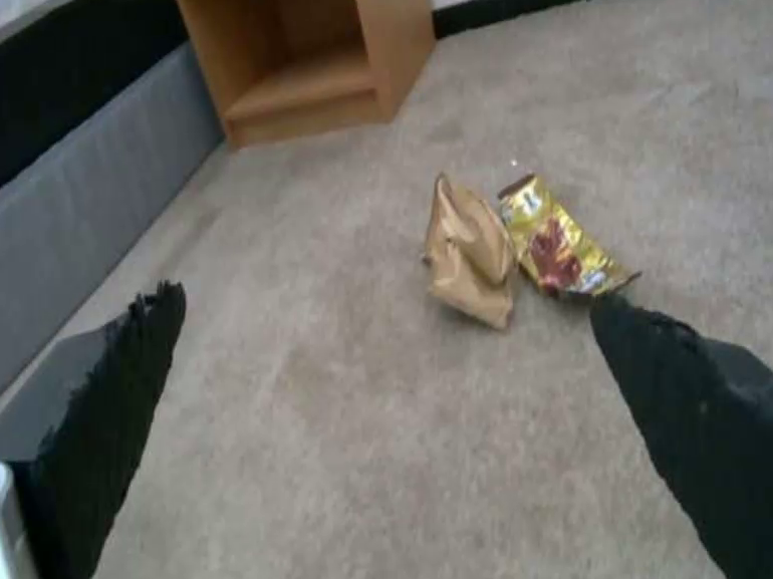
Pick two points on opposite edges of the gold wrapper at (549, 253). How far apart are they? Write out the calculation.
True size ~ 7.4 cm
Edge pixels: (529, 274), (578, 225)
Size in pixels = sqrt((578 - 529)**2 + (274 - 225)**2) = 69 px
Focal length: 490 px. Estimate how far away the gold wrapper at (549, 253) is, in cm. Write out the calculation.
Depth = focal length * true size / size in pixels = 490 * 7.4 / 69 = 52.6 cm
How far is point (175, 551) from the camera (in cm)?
45.4
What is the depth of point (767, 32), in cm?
66.5
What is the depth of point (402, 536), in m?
0.388
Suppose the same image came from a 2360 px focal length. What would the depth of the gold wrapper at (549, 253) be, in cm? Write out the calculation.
Depth = focal length * true size / size in pixels = 2360 * 7.4 / 69 = 253.1 cm
